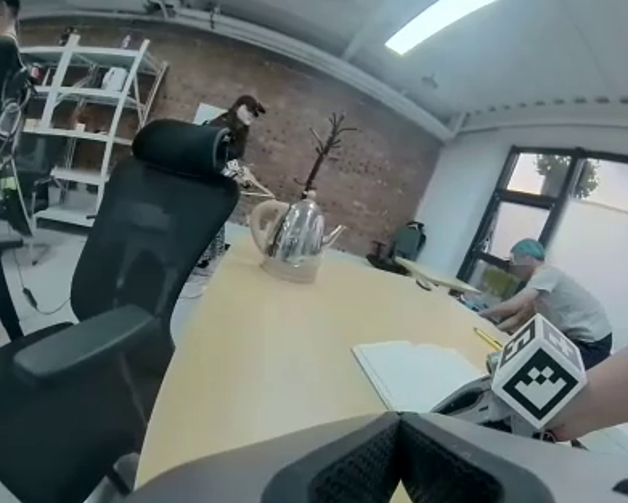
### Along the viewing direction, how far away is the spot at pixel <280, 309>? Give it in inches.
Depth: 19.5 inches.

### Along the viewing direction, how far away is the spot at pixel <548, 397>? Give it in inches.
Depth: 4.5 inches.

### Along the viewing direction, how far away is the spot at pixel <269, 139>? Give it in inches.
Depth: 126.3 inches.

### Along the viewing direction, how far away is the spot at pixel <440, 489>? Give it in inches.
Depth: 2.1 inches.

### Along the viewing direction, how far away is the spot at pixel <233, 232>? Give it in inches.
Depth: 127.1 inches.

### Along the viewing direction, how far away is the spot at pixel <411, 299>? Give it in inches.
Depth: 31.8 inches.

